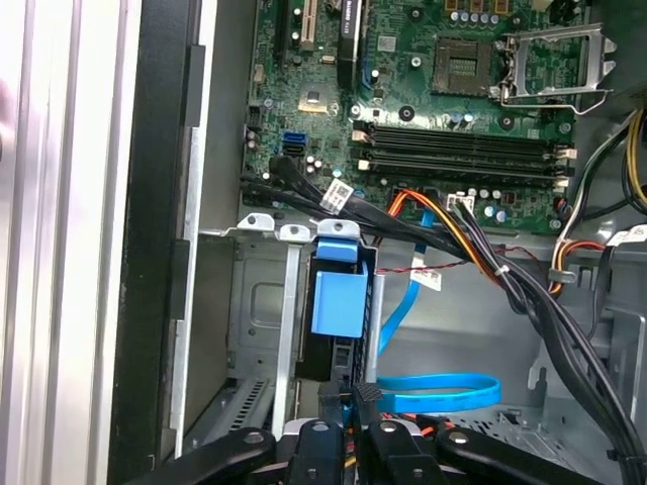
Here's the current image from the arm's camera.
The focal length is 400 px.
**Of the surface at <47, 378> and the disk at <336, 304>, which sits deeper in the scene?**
the surface at <47, 378>

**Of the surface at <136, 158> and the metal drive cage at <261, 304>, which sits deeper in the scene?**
the metal drive cage at <261, 304>

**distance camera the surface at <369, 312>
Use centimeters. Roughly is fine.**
approx. 18cm

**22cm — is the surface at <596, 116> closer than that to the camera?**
no

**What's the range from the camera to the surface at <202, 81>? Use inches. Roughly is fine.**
approx. 6in

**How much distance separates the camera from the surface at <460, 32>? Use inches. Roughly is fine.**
approx. 12in

